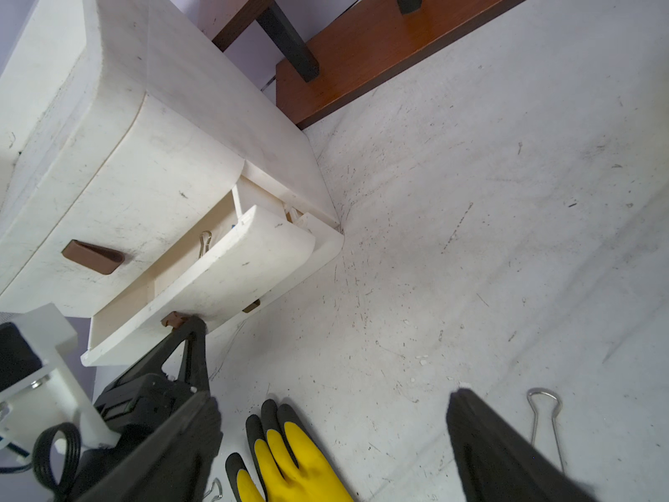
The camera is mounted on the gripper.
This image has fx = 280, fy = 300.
| point 484,374 camera range | 23.8 cm |
| point 72,461 depth estimate | 15.9 cm |
| camera-nearest of point 85,189 and point 478,357 | point 85,189 |
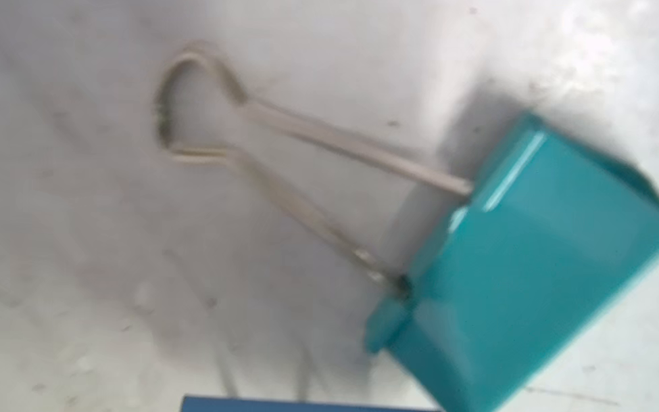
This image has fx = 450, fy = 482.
| point 520,223 camera range | 7.4 cm |
| point 472,54 depth estimate | 7.2 cm |
